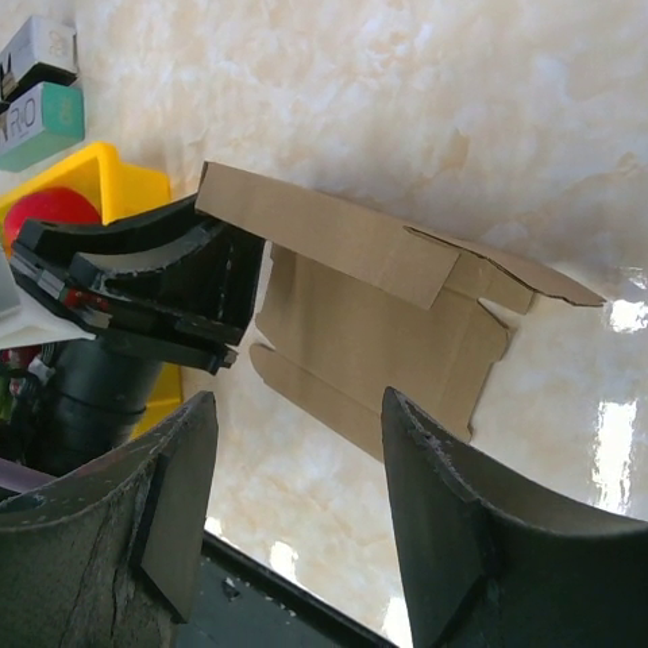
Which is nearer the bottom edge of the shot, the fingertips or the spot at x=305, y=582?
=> The spot at x=305, y=582
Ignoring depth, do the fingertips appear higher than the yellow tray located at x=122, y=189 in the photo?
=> No
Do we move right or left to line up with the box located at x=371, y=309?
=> Right
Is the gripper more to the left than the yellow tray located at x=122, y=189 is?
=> No
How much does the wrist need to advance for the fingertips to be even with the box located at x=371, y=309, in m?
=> About 0.123 metres
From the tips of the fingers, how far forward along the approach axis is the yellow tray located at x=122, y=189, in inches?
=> About 9.7 inches
